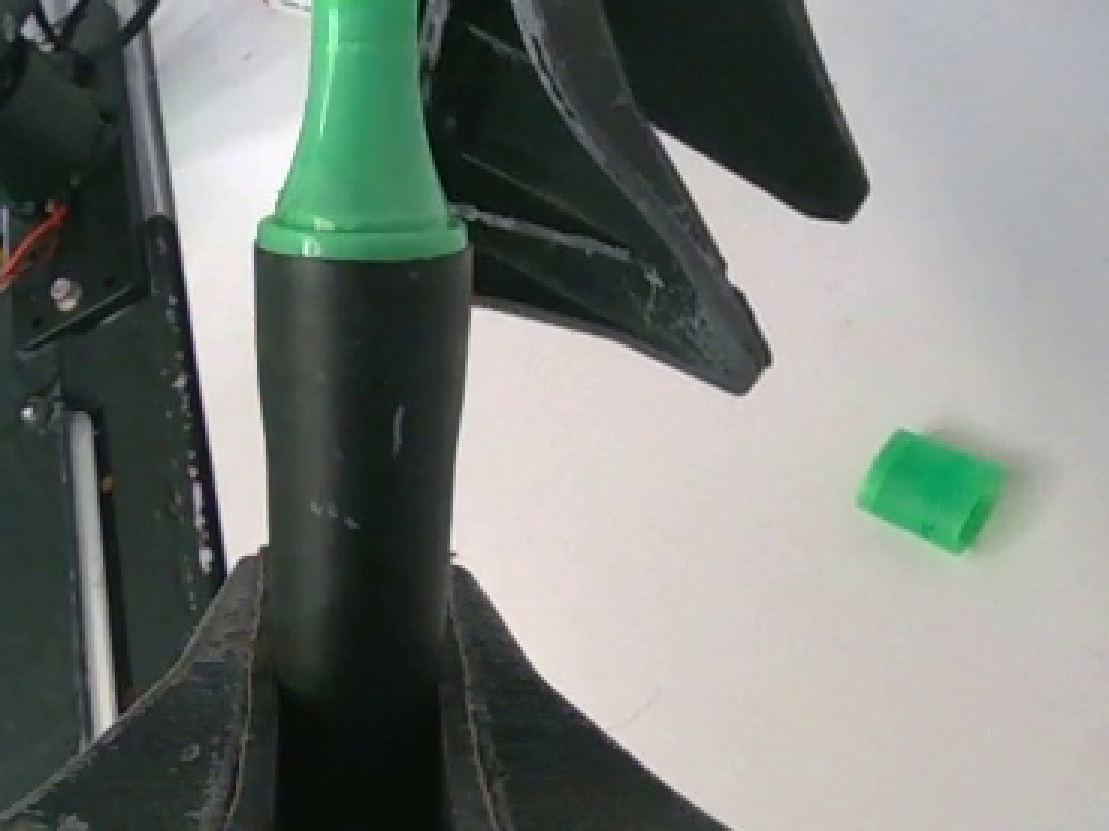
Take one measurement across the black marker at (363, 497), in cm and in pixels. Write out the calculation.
True size ≈ 1.4 cm
Endpoints: (270, 497), (451, 497)
Size in the image = 451 − 270 = 181 px
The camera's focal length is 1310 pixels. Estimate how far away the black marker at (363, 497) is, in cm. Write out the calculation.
Distance from the camera = focal length × true size / size in the image = 1310 × 1.4 / 181 = 10.1 cm
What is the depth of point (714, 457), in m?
0.40
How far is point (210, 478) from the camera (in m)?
0.51
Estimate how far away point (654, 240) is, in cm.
24.0
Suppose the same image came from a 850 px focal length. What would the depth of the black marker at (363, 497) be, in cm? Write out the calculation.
Distance from the camera = focal length × true size / size in the image = 850 × 1.4 / 181 = 6.6 cm
